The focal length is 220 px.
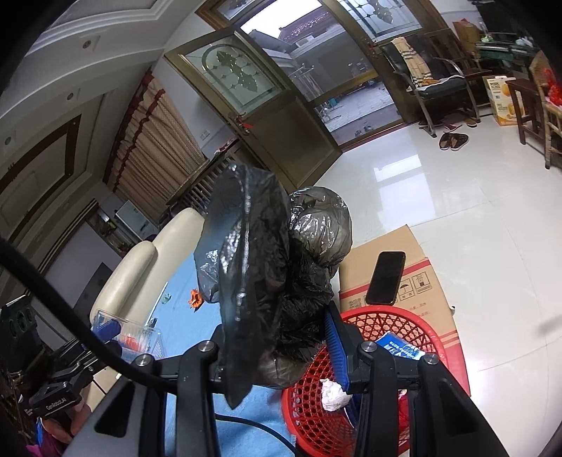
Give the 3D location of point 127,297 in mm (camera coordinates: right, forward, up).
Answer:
(-740, 801, -233)

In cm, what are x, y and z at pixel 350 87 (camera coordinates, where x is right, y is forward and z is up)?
(74.8, 188.9, 183.8)

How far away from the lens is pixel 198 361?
67mm

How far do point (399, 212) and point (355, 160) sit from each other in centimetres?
113.1

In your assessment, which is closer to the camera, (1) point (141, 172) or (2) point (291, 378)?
(2) point (291, 378)

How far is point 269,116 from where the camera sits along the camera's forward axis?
5.974 feet

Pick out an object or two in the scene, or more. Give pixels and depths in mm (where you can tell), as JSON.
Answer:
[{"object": "white crumpled wad", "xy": [332, 392], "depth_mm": 295}, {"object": "black plastic bag", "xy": [267, 267], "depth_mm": 80}, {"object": "cardboard box", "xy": [432, 278], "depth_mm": 390}, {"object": "clear plastic container", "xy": [141, 334]}, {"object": "desk", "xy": [183, 316], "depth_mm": 585}, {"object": "red mesh basket", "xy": [383, 323]}]

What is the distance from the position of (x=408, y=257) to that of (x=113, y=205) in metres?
5.648

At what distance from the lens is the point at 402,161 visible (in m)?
1.512

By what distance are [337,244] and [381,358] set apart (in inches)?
2.42

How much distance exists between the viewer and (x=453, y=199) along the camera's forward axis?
3.093 ft

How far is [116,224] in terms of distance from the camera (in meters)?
3.888

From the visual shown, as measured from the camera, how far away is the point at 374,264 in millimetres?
517

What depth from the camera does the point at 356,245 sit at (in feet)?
4.109

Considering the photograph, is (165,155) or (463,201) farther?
(165,155)

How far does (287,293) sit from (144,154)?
4.136 metres

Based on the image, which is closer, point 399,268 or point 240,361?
point 240,361

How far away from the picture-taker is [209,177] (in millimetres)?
2305
